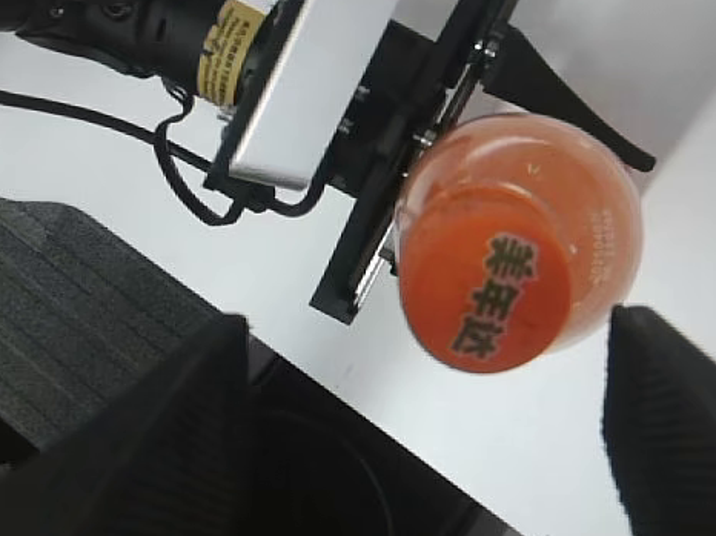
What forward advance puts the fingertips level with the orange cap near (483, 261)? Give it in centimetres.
1 cm along the approach axis.

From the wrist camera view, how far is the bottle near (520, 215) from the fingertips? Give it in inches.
The bottle near (520, 215) is 1 in away.

